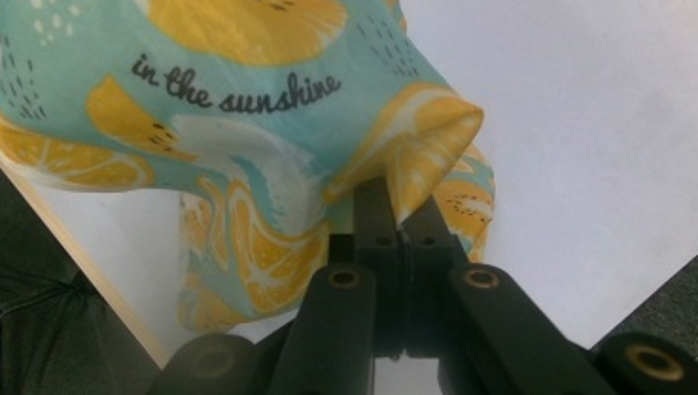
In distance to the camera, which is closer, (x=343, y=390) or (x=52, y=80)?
(x=343, y=390)

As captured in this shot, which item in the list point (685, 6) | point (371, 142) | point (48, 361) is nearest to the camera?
point (371, 142)

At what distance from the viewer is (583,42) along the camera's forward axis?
30.4 cm

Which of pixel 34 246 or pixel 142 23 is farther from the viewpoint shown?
pixel 34 246

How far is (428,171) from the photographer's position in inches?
4.29

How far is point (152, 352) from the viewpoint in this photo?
334 millimetres

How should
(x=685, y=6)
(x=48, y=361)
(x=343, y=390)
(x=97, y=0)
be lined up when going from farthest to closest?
(x=48, y=361), (x=685, y=6), (x=97, y=0), (x=343, y=390)

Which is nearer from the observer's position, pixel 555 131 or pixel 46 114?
pixel 46 114

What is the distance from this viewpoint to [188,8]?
7.9 cm

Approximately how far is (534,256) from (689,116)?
0.155 m

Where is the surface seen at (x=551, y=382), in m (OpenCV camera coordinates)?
(0.024, 0.022, 0.050)

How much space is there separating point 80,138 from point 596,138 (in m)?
0.326

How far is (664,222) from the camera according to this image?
299mm

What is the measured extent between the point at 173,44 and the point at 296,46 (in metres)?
0.024

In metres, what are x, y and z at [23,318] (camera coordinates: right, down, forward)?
(-0.355, 0.132, 0.452)

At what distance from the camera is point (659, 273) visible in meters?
0.299

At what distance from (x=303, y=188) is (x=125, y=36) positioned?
5.2 centimetres

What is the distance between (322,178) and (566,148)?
0.860ft

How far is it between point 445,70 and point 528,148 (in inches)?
3.41

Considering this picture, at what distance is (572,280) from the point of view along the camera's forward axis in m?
0.304

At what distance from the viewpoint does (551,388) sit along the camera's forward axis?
49mm

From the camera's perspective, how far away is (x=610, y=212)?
0.992ft

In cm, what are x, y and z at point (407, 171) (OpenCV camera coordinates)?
(1.5, -0.7, 10.8)
